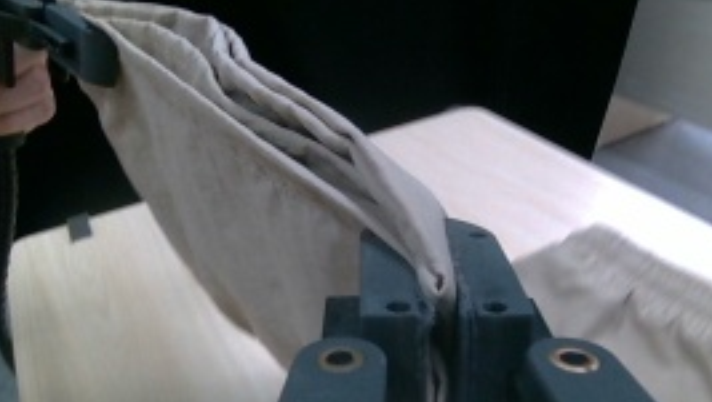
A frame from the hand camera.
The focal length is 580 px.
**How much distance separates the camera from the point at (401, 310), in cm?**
In this image, the depth of the point at (401, 310) is roughly 8.1 cm.

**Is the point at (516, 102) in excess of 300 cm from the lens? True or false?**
false

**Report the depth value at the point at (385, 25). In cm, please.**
The depth of the point at (385, 25) is 148.6 cm.

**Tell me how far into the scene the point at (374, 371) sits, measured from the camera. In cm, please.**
In this image, the depth of the point at (374, 371) is roughly 6.7 cm.

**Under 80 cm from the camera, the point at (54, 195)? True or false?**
false

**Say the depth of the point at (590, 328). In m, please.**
The estimated depth of the point at (590, 328) from the camera is 0.411 m.

